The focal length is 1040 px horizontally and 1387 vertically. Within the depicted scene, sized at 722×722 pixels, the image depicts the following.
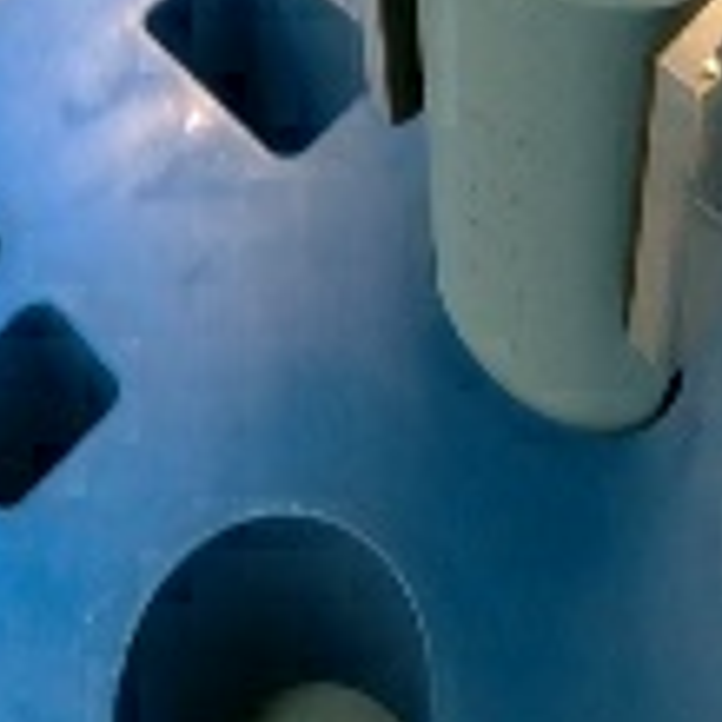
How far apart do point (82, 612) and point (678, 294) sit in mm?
91

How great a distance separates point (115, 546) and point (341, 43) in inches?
3.72

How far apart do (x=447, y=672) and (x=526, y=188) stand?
54 mm

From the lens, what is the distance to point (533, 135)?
12.3 cm

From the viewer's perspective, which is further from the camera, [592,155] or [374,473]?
[374,473]

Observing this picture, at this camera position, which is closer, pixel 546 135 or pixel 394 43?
pixel 546 135

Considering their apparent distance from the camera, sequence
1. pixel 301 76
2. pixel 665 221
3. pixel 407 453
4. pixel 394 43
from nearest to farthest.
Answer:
pixel 665 221 < pixel 394 43 < pixel 407 453 < pixel 301 76

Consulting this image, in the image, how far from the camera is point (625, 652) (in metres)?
0.15

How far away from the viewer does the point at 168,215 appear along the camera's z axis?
188 mm

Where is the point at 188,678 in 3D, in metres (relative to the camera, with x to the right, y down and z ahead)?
(-0.028, 0.039, 0.173)

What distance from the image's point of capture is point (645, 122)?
0.12m

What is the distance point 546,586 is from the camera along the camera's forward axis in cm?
15.2

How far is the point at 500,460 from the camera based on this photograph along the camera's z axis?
0.16m

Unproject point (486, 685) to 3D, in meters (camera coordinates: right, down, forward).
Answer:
(0.018, 0.035, 0.146)

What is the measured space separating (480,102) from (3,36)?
0.398ft

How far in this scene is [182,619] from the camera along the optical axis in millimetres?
164

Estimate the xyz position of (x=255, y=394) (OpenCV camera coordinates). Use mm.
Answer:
(-17, 4, 170)

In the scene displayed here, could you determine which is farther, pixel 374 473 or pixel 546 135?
pixel 374 473

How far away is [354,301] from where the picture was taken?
0.580ft

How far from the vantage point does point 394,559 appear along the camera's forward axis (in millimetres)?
156

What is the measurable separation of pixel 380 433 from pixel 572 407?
31 mm

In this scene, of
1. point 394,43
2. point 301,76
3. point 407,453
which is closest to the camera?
point 394,43

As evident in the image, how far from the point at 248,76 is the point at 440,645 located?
4.96 inches
